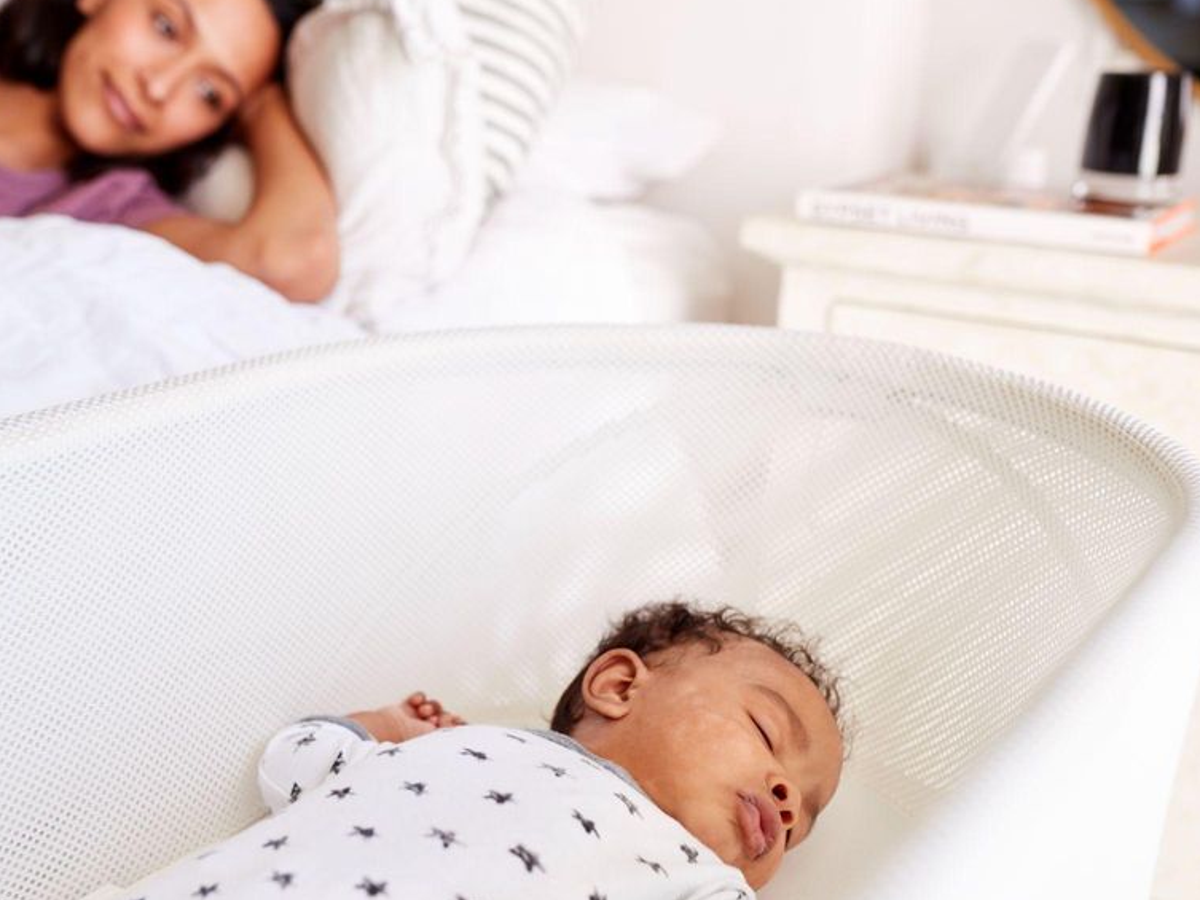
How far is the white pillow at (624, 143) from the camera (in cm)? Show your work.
Edge pixels: (536, 134), (708, 151)
Real size: about 17.7 cm
Size in the image = sqrt((708 - 536)^2 + (151 - 134)^2) = 173 px
Focal length: about 1340 px
Depth = focal length * real size / size in the image = 1340 * 17.7 / 173 = 137.1 cm
